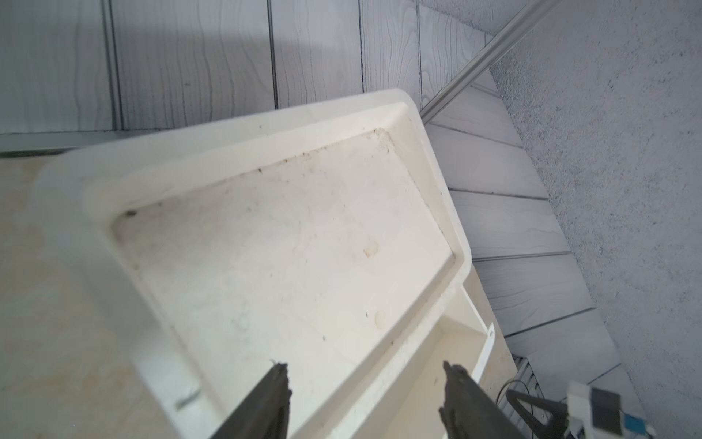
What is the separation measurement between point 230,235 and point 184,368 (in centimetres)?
7.2

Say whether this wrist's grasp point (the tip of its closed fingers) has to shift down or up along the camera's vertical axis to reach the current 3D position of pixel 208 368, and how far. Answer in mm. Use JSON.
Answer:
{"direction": "down", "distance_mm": 21}

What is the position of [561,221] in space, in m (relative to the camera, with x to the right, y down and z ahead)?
(0.469, -0.024, 0.569)

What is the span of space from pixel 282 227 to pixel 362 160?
3.97 inches

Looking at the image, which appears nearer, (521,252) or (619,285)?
(619,285)

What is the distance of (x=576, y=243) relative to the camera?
0.56 meters

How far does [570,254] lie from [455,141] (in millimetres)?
374

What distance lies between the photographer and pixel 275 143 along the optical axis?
0.16m

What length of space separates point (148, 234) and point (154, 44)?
0.28 metres

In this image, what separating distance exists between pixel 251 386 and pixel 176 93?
38.4 cm

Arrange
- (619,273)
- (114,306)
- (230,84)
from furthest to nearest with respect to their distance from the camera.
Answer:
(619,273) > (230,84) > (114,306)

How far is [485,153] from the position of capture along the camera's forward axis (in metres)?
0.64

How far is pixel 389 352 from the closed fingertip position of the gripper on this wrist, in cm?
10.9

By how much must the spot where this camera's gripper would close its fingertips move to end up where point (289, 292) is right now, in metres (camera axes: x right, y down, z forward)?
(-0.048, -0.011, 0.074)

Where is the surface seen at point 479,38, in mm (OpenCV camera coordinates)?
(261, -391, 531)

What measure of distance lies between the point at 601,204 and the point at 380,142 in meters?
0.55

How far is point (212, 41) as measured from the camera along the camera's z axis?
31.1cm

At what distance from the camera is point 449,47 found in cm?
51.7

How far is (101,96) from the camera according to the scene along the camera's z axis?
303mm

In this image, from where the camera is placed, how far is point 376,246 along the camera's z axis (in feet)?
0.71

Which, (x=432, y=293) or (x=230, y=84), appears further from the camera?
(x=230, y=84)

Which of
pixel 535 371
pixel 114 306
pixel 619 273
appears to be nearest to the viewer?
pixel 114 306

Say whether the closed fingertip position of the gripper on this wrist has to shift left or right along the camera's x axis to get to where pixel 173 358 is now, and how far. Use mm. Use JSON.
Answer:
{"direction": "left", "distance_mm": 91}

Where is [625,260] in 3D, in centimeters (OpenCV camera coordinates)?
(54.9, 5.4, 50.4)

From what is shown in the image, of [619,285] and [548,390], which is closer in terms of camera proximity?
[619,285]

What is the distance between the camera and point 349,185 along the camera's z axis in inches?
8.61

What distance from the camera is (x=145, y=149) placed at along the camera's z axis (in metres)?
0.12
